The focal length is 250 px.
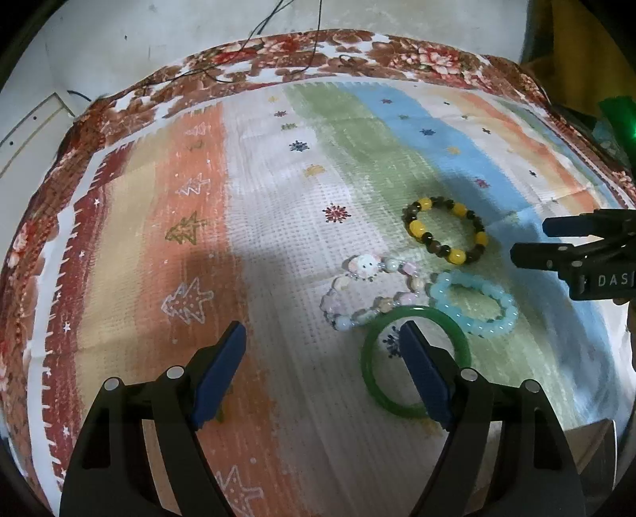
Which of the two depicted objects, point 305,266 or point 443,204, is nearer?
point 305,266

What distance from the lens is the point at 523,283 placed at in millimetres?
167

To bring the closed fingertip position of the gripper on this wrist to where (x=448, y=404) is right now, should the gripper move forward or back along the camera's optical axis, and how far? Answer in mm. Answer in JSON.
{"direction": "back", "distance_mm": 69}

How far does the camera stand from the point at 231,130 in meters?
0.293

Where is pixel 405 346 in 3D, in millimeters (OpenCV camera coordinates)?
(38, 39, 103)

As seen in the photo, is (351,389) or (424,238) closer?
(351,389)

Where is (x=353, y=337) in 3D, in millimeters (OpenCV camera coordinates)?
(20, 47, 150)

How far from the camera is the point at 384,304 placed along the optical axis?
16.1 cm

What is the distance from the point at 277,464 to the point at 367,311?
0.375 ft

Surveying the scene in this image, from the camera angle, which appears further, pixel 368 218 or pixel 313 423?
pixel 368 218

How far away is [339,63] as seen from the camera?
1.654 feet

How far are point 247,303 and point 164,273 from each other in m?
0.081

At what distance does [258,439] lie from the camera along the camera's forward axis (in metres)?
0.112

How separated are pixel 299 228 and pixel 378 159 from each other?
0.436 feet

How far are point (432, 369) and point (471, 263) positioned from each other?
0.140 m

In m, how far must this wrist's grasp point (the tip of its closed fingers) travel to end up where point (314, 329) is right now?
0.024

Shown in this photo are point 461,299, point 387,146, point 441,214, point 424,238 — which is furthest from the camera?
point 387,146

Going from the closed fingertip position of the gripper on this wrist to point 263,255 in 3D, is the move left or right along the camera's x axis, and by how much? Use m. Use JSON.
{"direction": "left", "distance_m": 0.044}

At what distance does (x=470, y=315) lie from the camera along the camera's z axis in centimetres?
15.5

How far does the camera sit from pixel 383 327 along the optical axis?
0.153 meters

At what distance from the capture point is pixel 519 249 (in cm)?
13.1

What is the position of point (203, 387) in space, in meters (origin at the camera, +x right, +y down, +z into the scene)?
(-0.040, 0.042, 0.067)

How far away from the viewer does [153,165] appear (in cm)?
26.0

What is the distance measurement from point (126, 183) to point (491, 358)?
0.446 m

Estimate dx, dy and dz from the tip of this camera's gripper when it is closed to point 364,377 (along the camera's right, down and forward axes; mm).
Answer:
(26, 34, 4)

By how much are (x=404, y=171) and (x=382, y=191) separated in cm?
4.8

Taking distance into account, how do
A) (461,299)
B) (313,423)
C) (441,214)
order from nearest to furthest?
(313,423) < (461,299) < (441,214)
